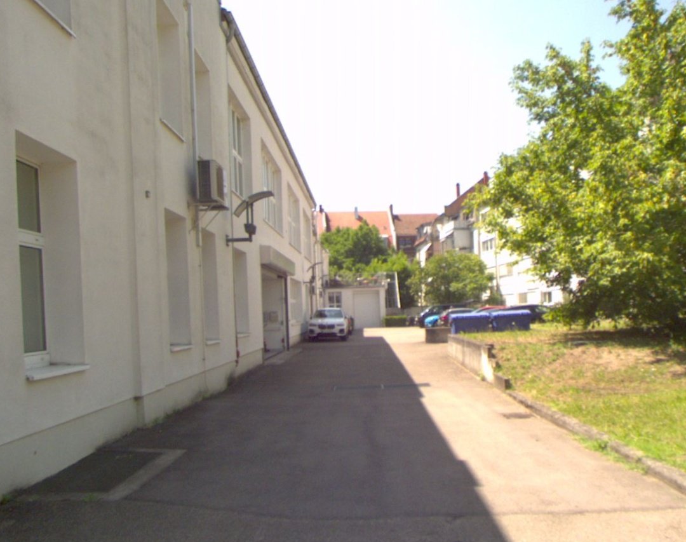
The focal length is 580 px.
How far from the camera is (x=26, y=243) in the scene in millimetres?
6460

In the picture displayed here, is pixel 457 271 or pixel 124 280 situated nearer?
pixel 124 280

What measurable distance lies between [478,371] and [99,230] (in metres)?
8.83

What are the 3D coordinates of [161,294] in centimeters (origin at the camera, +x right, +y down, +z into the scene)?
(-278, 40, 907)

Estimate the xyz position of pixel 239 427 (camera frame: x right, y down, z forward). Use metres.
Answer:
(-1.54, 2.39, 8.66)

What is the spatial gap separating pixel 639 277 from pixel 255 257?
10903 millimetres

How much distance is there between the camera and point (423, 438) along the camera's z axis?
25.3 ft

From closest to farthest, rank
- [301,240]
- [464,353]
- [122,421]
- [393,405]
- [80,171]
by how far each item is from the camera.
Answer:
[80,171] → [122,421] → [393,405] → [464,353] → [301,240]

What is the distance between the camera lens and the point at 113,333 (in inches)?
287

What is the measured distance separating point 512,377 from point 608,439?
4.43 m

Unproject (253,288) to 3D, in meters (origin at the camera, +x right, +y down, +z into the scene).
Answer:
(-2.56, 0.57, 17.08)

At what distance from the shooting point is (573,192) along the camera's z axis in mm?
14251

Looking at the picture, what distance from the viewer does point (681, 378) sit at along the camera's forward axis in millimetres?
9122

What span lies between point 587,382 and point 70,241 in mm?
8398

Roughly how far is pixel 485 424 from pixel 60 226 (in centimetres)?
637

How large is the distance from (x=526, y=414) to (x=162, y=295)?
19.8ft

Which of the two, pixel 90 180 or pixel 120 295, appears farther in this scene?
pixel 120 295

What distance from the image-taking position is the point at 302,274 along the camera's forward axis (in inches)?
1200

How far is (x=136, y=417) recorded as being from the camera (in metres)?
7.73

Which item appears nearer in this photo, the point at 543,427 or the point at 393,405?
the point at 543,427

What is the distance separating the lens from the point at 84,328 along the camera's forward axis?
21.4 feet

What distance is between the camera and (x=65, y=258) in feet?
21.3

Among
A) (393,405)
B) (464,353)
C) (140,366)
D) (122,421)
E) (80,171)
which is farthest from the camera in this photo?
(464,353)
